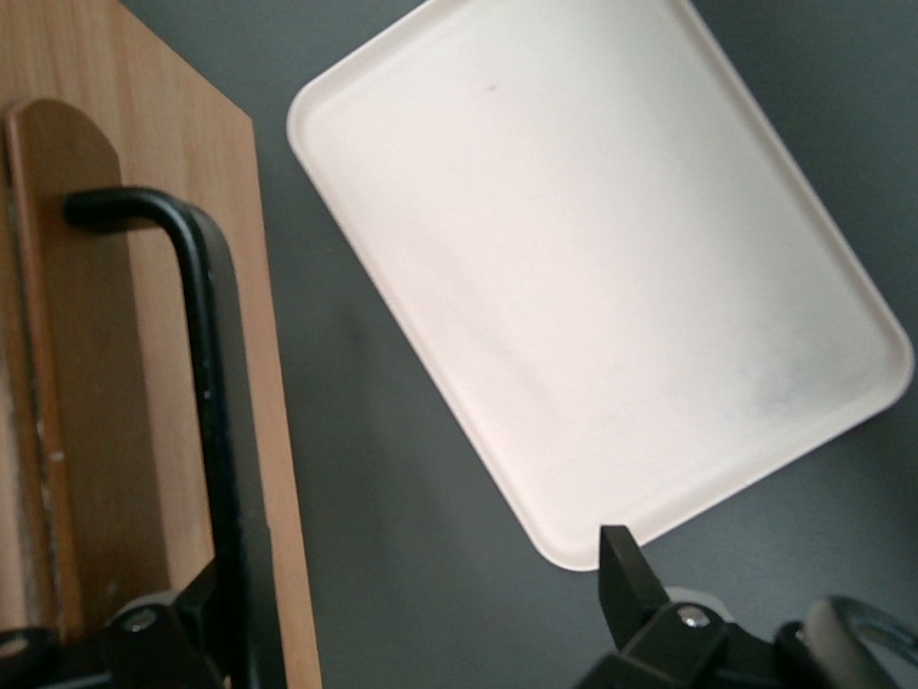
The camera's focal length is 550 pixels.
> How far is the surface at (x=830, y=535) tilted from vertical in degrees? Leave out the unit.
90
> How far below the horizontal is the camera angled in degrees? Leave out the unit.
83
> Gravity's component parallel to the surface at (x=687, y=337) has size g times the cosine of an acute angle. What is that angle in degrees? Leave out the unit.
90
